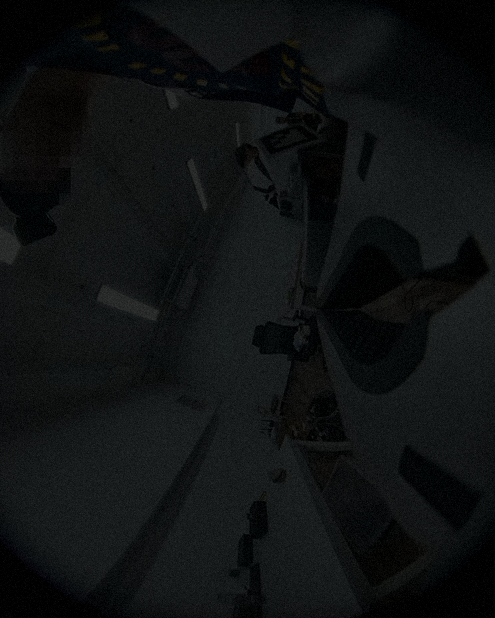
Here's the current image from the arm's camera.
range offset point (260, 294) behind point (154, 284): 0.84 m
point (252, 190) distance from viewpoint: 4.64 m
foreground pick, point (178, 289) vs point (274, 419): point (274, 419)
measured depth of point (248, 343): 3.31 m
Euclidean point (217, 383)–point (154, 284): 2.60 m
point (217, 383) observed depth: 3.08 m
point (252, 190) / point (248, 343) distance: 5.47 m
